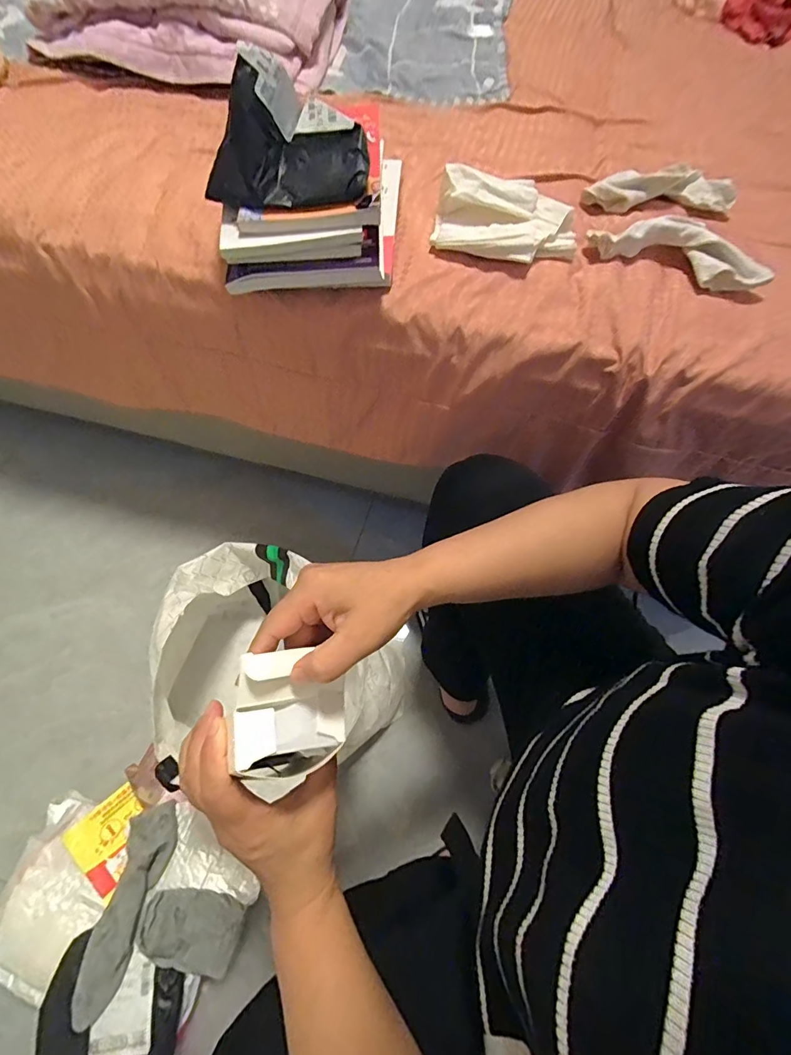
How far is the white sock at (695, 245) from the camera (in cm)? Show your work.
Endpoints: (588, 231), (767, 284)
Real size ≈ 20.5 cm
Apparent size = √((767 - 588)² + (284 - 231)²) = 187 px
Focal length ≈ 440 px
Distance from the camera = focal length × real size / apparent size = 440 × 20.5 / 187 = 48.2 cm
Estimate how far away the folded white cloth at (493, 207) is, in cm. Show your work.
Endpoints: (436, 207), (575, 236)
Real size ≈ 15.6 cm
Apparent size = √((575 - 436)² + (236 - 207)²) = 142 px
Distance from the camera = focal length × real size / apparent size = 440 × 15.6 / 142 = 48.3 cm
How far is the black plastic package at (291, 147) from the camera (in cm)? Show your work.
Endpoints: (254, 46), (254, 211)
Real size ≈ 15.3 cm
Apparent size = 211 - 46 = 165 px
Distance from the camera = focal length × real size / apparent size = 440 × 15.3 / 165 = 40.8 cm
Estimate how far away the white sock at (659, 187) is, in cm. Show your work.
Endpoints: (582, 191), (736, 194)
Real size ≈ 19.1 cm
Apparent size = √((736 - 582)² + (194 - 191)²) = 154 px
Distance from the camera = focal length × real size / apparent size = 440 × 19.1 / 154 = 54.6 cm
